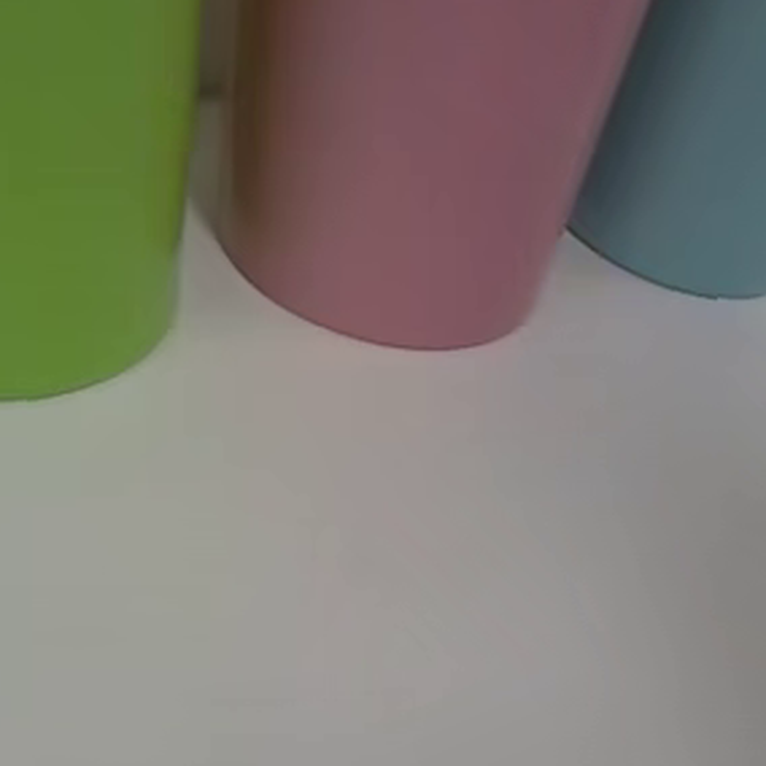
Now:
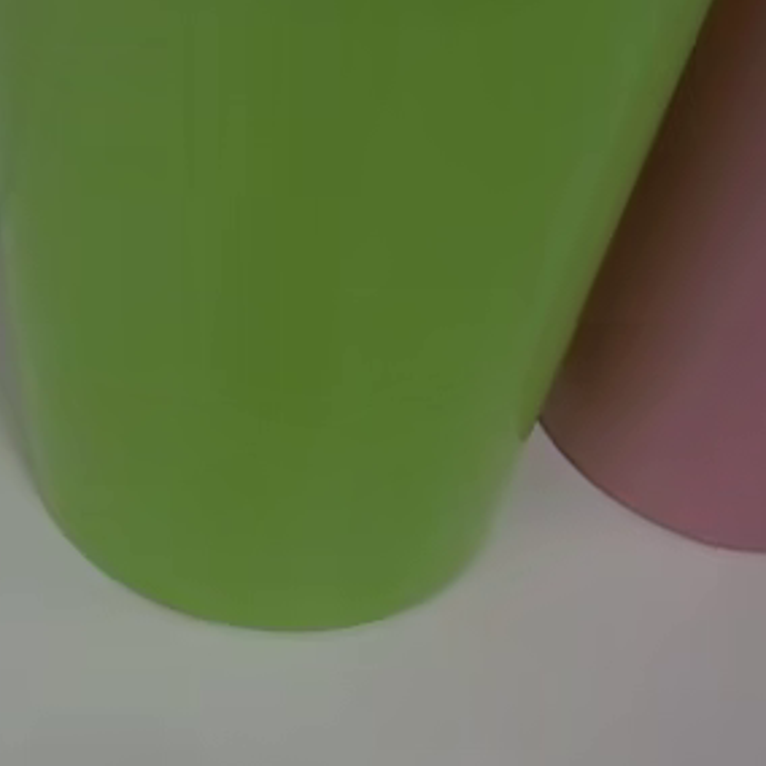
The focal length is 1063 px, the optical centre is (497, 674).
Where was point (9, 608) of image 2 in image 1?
out of view
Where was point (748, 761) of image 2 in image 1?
[404, 482]
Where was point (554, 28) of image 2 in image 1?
out of view
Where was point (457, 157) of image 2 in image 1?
out of view
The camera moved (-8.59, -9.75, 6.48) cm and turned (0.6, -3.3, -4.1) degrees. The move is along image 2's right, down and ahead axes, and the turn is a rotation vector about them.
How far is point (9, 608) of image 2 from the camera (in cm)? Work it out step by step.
In image 1: out of view, so can't triangulate
Depth by eye ≈ 29.8 cm
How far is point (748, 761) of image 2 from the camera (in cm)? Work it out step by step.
In image 1: (404, 482)
Lens distortion: small
Corrected for the turn = (404, 482) rotated by (-0.6, 3.3, 4.1) degrees = (479, 490)
Disparity in y = 490 - 761 = -271 px
Pixels from centre = 490 - 674 = -184 px
Depth = (focal length · move down - pixels from centre · move ahead) / disparity = (1063 · (-9.75) - (-184) · 6.48) / (-271) = (-10364.25 - (-1192.32)) / (-271) = -9171.93 / (-271) = 33.8 cm
